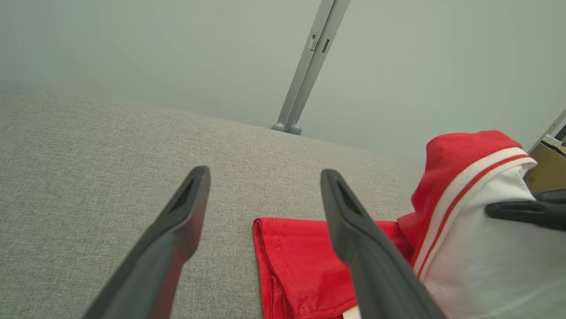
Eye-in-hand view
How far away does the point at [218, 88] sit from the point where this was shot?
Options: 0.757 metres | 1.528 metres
0.757 metres

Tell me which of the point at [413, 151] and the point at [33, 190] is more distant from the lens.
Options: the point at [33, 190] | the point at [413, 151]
the point at [413, 151]

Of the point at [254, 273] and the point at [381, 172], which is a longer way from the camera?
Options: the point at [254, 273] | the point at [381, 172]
the point at [381, 172]

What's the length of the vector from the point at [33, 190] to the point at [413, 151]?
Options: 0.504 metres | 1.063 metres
1.063 metres

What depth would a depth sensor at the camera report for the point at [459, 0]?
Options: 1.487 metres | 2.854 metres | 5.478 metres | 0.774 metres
0.774 metres

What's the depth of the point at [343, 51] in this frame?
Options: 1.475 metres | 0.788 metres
0.788 metres

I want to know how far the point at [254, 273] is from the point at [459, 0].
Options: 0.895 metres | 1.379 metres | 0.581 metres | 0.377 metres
0.895 metres

